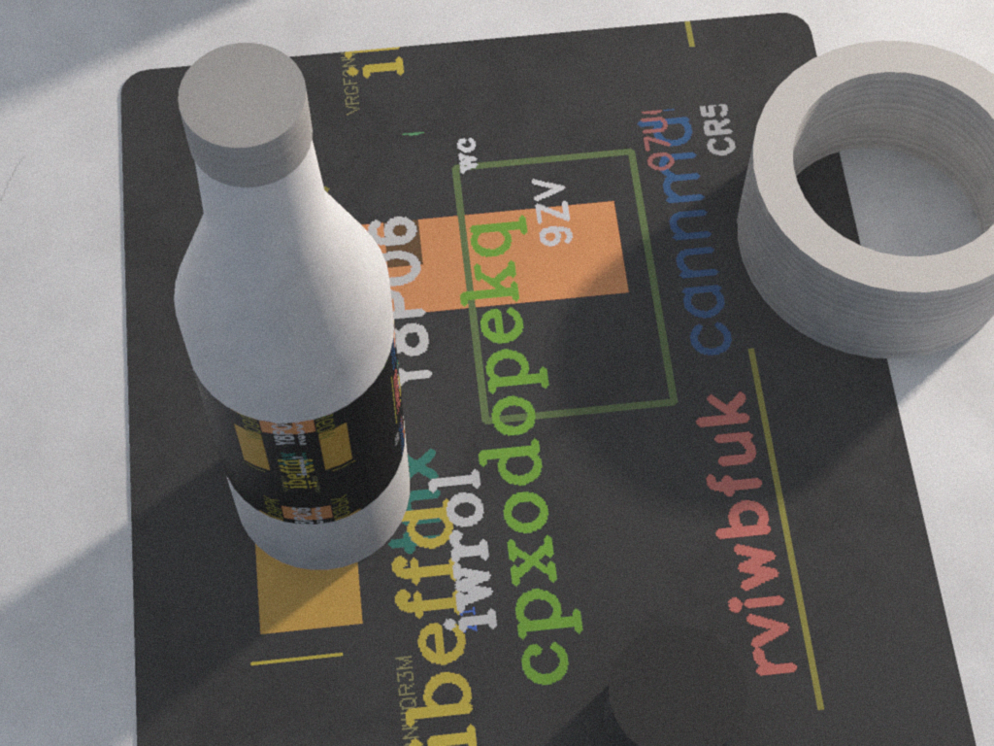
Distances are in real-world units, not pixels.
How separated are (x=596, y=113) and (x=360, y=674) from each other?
23.7 cm

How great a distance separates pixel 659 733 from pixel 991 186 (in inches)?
9.42

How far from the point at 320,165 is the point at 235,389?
206mm

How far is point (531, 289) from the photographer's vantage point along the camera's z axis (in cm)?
68.4

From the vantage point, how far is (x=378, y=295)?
51.8 centimetres

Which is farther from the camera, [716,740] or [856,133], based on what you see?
[856,133]

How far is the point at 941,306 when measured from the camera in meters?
0.639

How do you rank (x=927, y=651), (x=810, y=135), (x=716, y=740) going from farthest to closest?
(x=810, y=135)
(x=927, y=651)
(x=716, y=740)

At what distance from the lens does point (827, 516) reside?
644mm

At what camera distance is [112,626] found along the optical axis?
62.7cm

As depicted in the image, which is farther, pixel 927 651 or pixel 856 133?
pixel 856 133

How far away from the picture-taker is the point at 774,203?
25.37 inches

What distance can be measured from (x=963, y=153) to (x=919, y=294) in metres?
0.085

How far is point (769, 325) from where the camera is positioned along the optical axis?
2.222ft

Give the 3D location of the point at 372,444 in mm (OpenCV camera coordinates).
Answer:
(-38, 22, 569)

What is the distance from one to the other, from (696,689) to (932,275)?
0.162 metres

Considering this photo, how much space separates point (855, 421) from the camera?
660 millimetres

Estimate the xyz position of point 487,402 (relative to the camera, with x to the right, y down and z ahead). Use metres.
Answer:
(-0.003, 0.010, 0.663)

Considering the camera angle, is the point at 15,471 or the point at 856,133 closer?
the point at 15,471

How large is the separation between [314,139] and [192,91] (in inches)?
10.69

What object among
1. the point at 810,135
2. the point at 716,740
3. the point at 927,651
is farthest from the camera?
the point at 810,135

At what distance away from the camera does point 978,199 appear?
69.2 centimetres

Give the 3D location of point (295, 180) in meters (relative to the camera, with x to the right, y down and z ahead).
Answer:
(-0.049, -0.047, 0.458)
